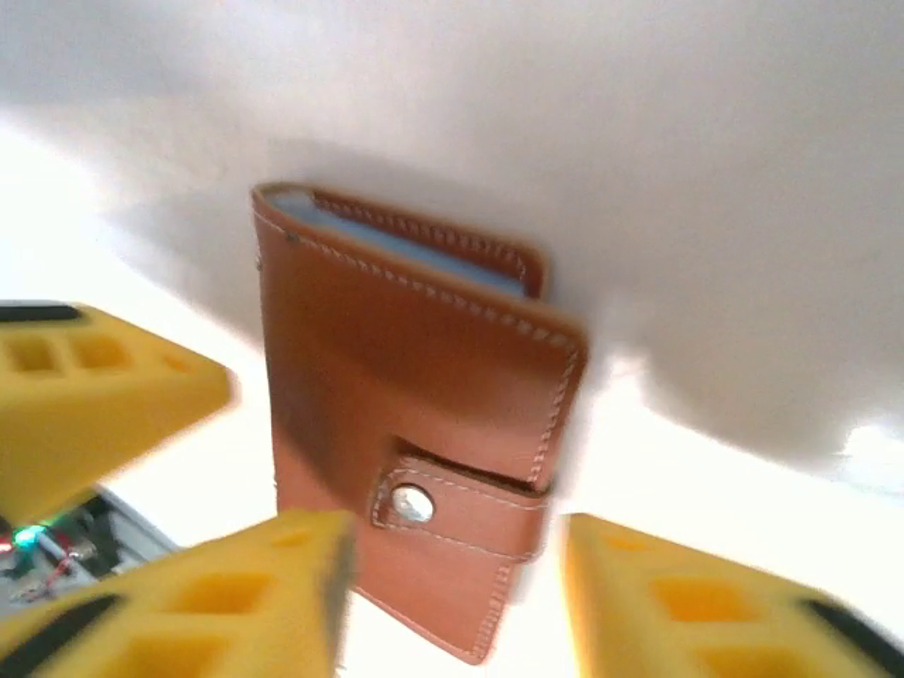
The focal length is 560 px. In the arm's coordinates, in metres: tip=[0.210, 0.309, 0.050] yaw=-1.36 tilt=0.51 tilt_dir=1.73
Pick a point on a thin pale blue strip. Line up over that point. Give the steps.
Thin pale blue strip: at (406, 246)
Where the gripper would land: (505, 474)
Offset right in the picture ~ -0.029 m
Offset up in the picture ~ 0.039 m
Picture right, in the arm's axes = (cos(yaw), sin(yaw)) = (cos(-1.36), sin(-1.36)) = (0.209, -0.978)
Picture up, in the arm's axes = (-sin(yaw), cos(yaw)) = (0.978, 0.209)
Move = offset right * picture right + offset up * picture up = -0.029 * (0.209, -0.978) + 0.039 * (0.978, 0.209) = (0.032, 0.037) m
Goal = tip + move = (0.210, 0.309) + (0.032, 0.037) = (0.242, 0.346) m
Distance to move = sqrt(0.032**2 + 0.037**2) = 0.049 m
Lined up already (within 0.02 m)? 0.049 >= 0.02, so no
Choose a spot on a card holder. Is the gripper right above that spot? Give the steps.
Card holder: at (408, 408)
Where the gripper would land: (505, 474)
Offset right in the picture ~ -0.022 m
Offset up in the picture ~ 0.009 m
Picture right, in the arm's axes = (cos(yaw), sin(yaw)) = (cos(-1.36), sin(-1.36)) = (0.209, -0.978)
Picture up, in the arm's axes = (-sin(yaw), cos(yaw)) = (0.978, 0.209)
Move = offset right * picture right + offset up * picture up = -0.022 * (0.209, -0.978) + 0.009 * (0.978, 0.209) = (0.004, 0.023) m
Goal = tip + move = (0.210, 0.309) + (0.004, 0.023) = (0.214, 0.332) m
Distance to move = sqrt(0.004**2 + 0.023**2) = 0.023 m
Lined up (within 0.02 m)? 0.023 >= 0.02, so no
